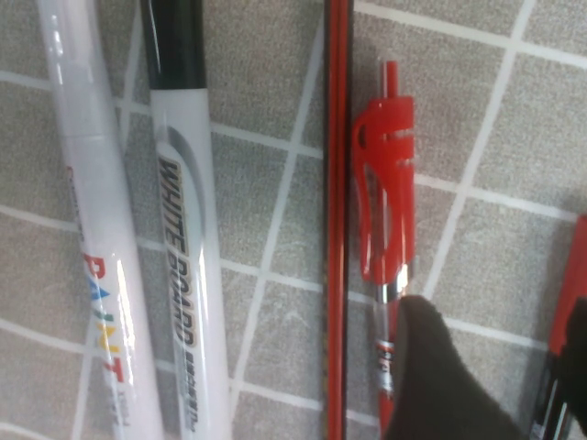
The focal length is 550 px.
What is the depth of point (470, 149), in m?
0.15
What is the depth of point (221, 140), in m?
0.16
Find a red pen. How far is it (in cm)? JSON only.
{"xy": [382, 130], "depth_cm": 14.4}
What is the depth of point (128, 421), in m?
0.17
